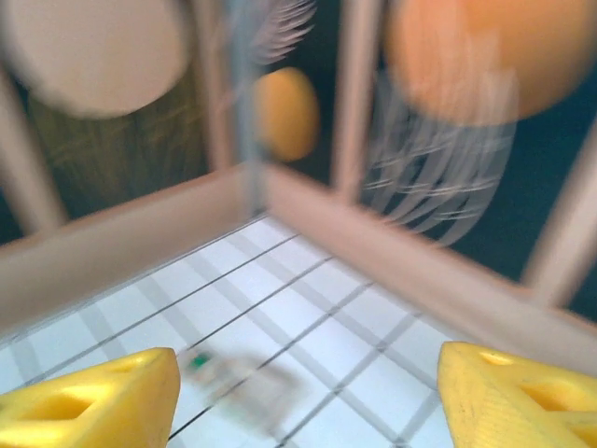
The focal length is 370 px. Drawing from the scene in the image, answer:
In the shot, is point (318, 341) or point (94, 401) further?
point (318, 341)

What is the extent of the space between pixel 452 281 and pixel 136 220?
584mm

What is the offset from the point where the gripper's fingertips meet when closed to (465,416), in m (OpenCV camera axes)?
(0.034, 0.006, -0.014)

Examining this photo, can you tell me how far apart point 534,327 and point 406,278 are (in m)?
0.207

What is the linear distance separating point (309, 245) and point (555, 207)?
0.439 m

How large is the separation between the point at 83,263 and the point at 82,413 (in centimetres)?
70.2

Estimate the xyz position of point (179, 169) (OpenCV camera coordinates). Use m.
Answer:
(-0.239, -0.118, 0.740)

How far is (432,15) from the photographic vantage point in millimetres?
455

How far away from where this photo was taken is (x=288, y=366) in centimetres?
53.5

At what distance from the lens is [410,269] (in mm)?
646

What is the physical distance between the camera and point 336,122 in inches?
25.26

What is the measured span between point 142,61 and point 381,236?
50.8 cm

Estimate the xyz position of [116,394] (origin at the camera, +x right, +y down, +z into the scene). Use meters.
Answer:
(-0.033, 0.031, 0.067)

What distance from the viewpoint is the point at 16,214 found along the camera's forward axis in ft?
1.878

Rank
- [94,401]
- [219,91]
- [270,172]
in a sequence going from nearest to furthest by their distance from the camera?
[94,401], [219,91], [270,172]

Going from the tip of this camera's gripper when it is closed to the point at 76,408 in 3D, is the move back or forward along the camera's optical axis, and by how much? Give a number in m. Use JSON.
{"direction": "back", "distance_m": 0.021}

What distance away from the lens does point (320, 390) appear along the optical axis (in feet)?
1.654

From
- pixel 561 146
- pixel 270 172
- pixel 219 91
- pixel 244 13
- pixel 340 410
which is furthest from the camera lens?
pixel 270 172

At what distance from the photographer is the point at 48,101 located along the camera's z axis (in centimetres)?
54.3

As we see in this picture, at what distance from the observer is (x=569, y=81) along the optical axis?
1.258 ft

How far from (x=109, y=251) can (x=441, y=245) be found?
0.594 meters

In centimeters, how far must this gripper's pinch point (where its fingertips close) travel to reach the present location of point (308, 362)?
47.5

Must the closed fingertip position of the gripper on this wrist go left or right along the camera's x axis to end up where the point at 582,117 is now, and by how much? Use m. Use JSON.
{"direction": "right", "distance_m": 0.300}

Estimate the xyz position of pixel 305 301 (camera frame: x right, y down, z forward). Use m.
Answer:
(0.013, 0.127, 0.640)

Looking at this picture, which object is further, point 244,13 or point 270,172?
point 270,172

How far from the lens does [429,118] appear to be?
513 mm

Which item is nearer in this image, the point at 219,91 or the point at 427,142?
the point at 427,142
